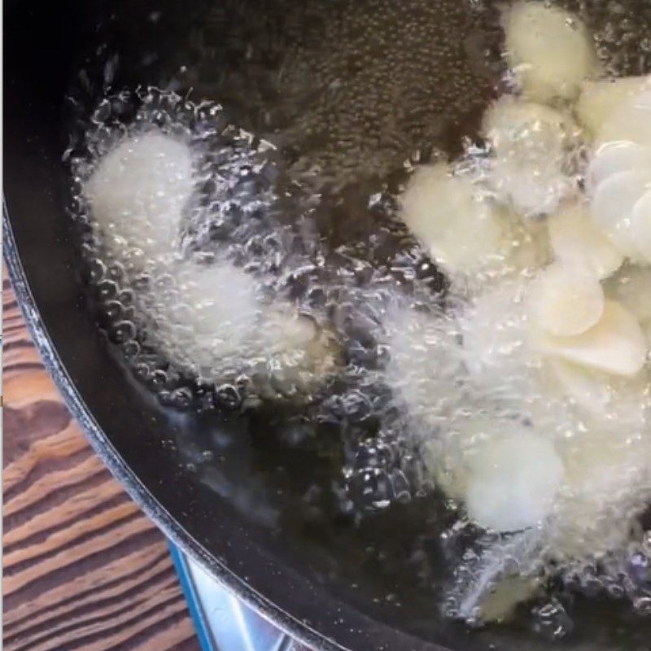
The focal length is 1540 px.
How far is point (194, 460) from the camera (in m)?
0.300
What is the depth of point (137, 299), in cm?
30.8
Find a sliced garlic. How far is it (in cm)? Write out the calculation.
Pixel: (141, 194)
Edge pixels: (124, 255), (159, 132)
Size in the image = √((159 - 124)² + (255 - 132)²) = 128 px
Actual size ≈ 2.6 cm
Depth = focal length · actual size / size in the image = 1540 · 2.6 / 128 = 31.3 cm
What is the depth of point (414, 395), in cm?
31.5
